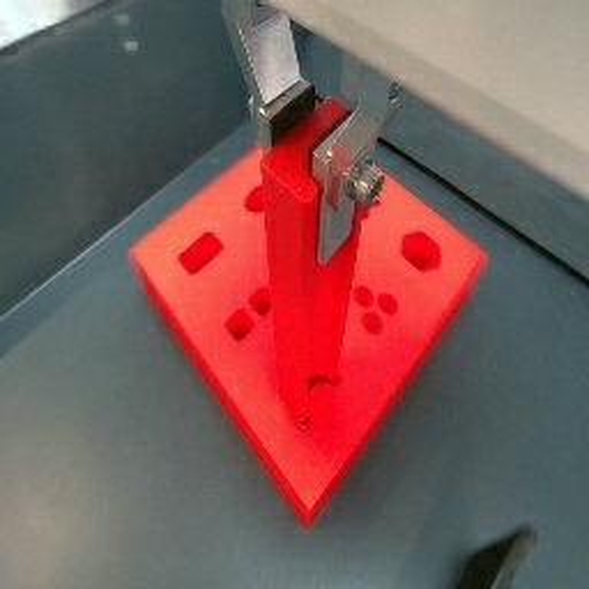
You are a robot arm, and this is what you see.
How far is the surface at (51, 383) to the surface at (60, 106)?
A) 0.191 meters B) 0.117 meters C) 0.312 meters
A
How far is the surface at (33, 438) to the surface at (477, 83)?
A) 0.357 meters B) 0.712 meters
A
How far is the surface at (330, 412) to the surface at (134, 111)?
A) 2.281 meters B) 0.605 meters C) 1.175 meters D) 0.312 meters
D
